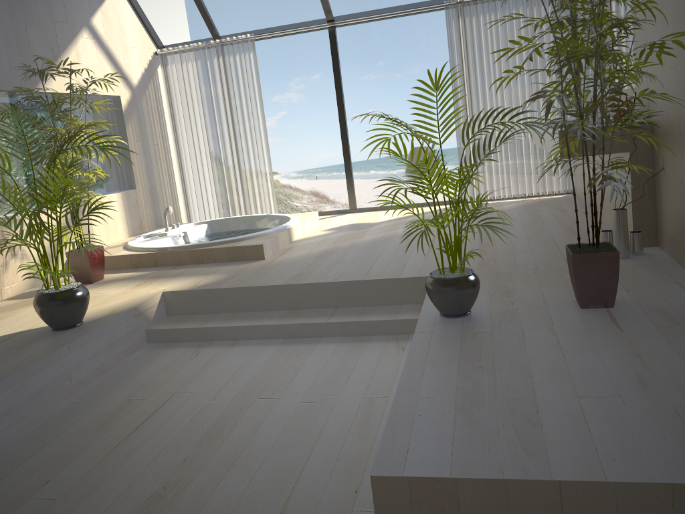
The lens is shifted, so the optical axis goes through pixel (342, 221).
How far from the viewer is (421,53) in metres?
16.2

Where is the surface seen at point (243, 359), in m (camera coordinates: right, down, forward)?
(-0.56, 0.78, 3.34)

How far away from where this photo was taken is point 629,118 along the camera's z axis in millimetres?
2583

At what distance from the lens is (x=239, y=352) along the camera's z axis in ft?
11.3

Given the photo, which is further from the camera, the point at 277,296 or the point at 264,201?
the point at 264,201

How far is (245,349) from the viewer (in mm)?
3487

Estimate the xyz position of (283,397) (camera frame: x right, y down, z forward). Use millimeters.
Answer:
(-278, 828, 2780)

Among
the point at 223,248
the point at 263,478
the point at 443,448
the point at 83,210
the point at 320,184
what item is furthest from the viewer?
the point at 320,184

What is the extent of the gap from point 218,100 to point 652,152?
4664 millimetres

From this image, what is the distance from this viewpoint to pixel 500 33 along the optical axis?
19.7 feet

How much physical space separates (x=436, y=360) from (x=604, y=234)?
1835 millimetres

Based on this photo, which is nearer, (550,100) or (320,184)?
(550,100)

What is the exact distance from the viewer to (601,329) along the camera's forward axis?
8.02 ft

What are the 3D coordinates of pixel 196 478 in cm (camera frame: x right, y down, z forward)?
(-54, 95, 219)

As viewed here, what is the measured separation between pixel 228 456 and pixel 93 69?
457cm

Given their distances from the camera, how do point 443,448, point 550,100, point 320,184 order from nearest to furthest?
point 443,448
point 550,100
point 320,184

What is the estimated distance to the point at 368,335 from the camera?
3.47 metres

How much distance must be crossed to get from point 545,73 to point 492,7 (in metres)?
0.86

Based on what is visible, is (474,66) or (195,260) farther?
(474,66)

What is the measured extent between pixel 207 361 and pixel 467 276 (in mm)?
1618

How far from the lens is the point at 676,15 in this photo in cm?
296

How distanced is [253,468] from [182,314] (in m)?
1.99

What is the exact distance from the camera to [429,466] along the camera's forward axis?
5.33ft
